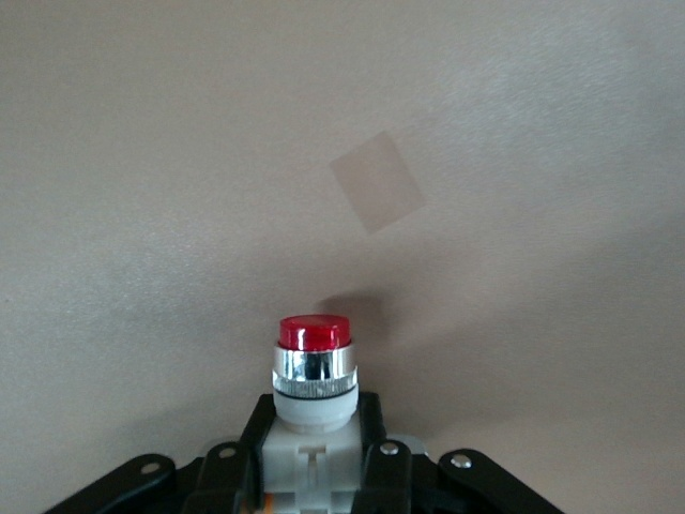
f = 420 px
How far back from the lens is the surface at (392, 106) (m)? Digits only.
0.140

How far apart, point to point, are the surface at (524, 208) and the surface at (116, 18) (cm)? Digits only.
15.6

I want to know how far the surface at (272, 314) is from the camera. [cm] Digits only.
15.3

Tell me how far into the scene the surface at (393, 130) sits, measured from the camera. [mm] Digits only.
141

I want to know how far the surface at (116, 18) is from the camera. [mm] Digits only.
143

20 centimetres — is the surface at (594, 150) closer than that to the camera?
Yes.

